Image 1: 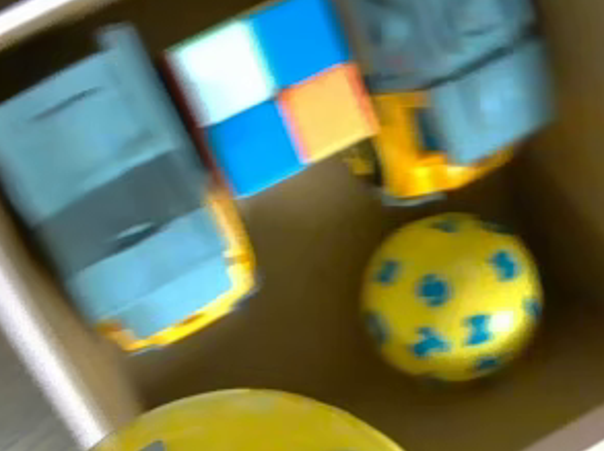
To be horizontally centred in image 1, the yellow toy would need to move left.
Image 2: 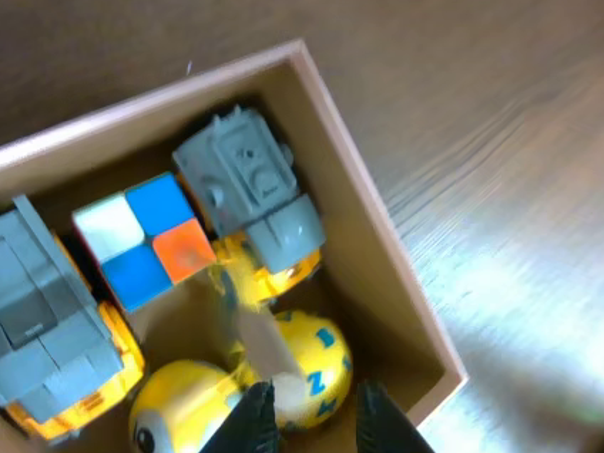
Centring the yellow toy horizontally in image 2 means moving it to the right.
